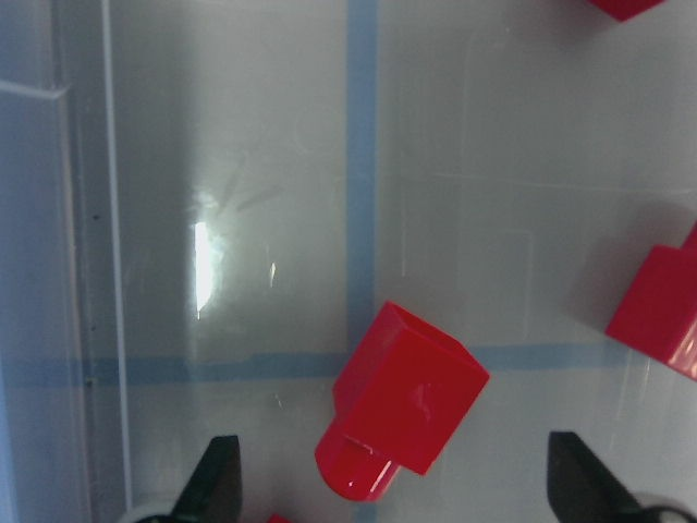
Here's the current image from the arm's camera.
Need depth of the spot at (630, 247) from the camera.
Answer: ~185 millimeters.
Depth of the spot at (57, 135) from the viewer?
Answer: ~156 millimeters.
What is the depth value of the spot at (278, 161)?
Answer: ~166 millimeters.
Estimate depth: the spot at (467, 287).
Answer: ~181 millimeters.
